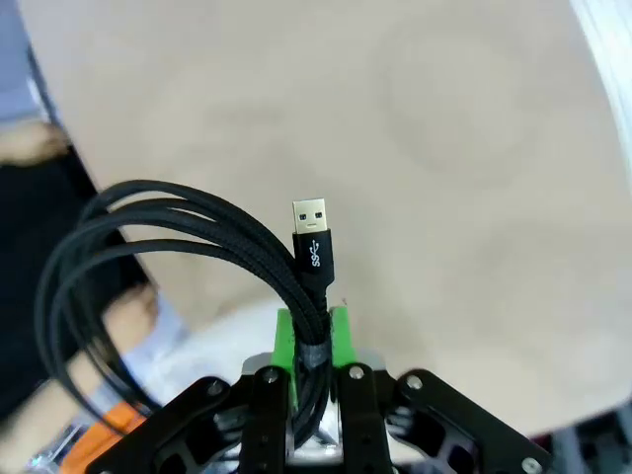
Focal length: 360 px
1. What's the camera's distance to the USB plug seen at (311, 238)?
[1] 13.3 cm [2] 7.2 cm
1
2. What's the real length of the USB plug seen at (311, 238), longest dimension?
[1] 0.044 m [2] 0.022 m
1
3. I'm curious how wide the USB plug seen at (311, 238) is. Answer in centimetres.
1.4 cm
